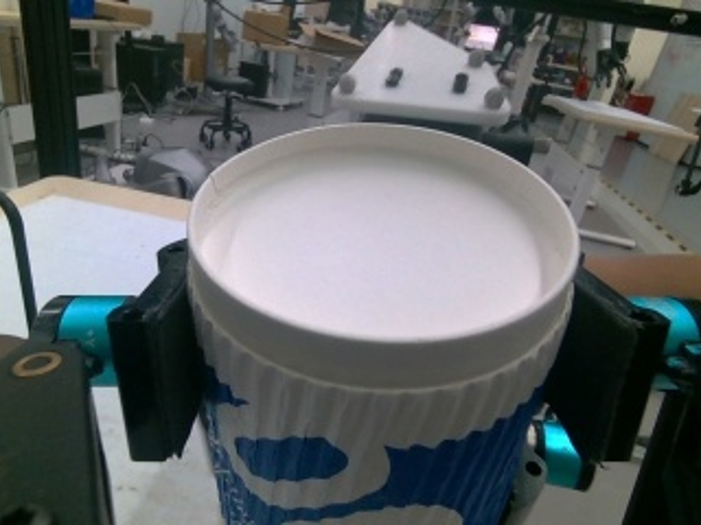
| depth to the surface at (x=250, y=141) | 354.2 cm |
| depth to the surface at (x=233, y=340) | 7.0 cm |
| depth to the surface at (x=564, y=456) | 12.4 cm |
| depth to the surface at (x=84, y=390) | 6.0 cm |
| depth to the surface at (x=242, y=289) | 7.2 cm |
